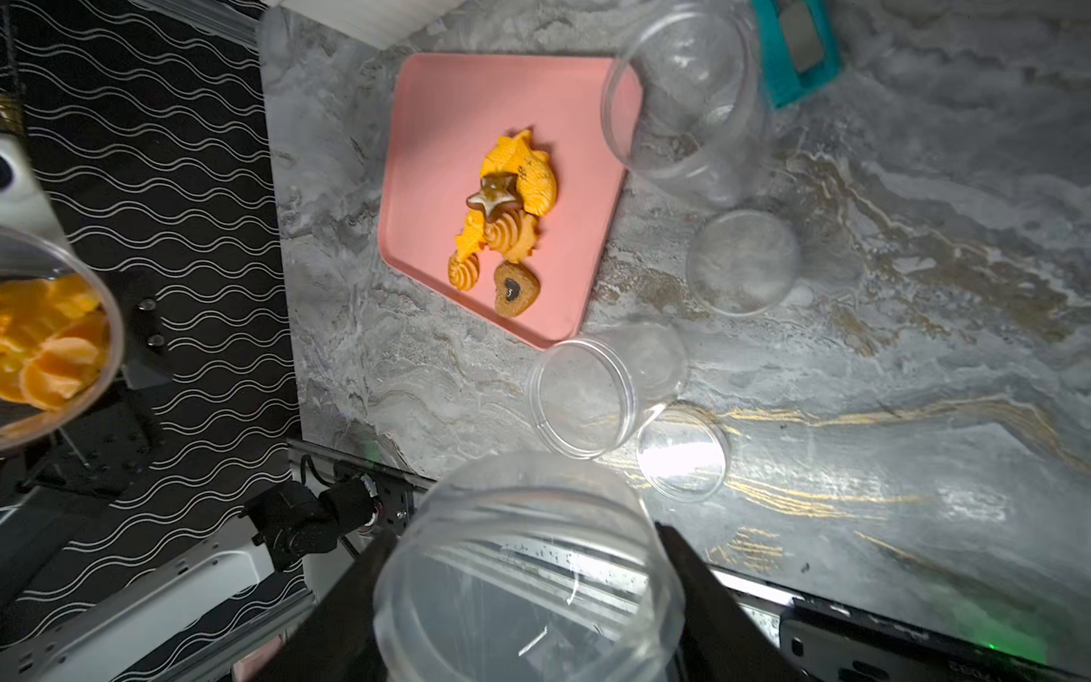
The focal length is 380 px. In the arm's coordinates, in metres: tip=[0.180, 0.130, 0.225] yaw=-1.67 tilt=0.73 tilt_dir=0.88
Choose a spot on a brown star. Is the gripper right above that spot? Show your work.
Brown star: pixel (498, 197)
Going straight down, the gripper lands at: (714, 389)
Gap right in the picture ≈ -0.169 m
Gap up in the picture ≈ 0.139 m
Picture right, in the arm's axes = (cos(yaw), sin(yaw)) = (cos(-1.67), sin(-1.67)) = (-0.099, -0.995)
Picture up, in the arm's axes = (-sin(yaw), cos(yaw)) = (0.995, -0.099)
Move = gap right × picture right + gap up × picture up = -0.169 × (-0.099, -0.995) + 0.139 × (0.995, -0.099) = (0.155, 0.154) m
Goal = tip + move = (0.180, 0.130) + (0.155, 0.154) = (0.335, 0.284) m
Distance to move = √(0.155² + 0.154²) = 0.218 m
Lined up (within 0.02 m)? 0.218 ≥ 0.02, so no
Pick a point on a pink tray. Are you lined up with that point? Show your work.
Pink tray: pixel (452, 115)
Going straight down, the gripper lands at: (714, 389)
Gap right in the picture ≈ -0.260 m
Gap up in the picture ≈ 0.236 m
Picture right, in the arm's axes = (cos(yaw), sin(yaw)) = (cos(-1.67), sin(-1.67)) = (-0.099, -0.995)
Picture up, in the arm's axes = (-sin(yaw), cos(yaw)) = (0.995, -0.099)
Move = gap right × picture right + gap up × picture up = -0.260 × (-0.099, -0.995) + 0.236 × (0.995, -0.099) = (0.261, 0.235) m
Goal = tip + move = (0.180, 0.130) + (0.261, 0.235) = (0.441, 0.365) m
Distance to move = √(0.261² + 0.235²) = 0.351 m
Lined up (within 0.02 m)? 0.351 ≥ 0.02, so no
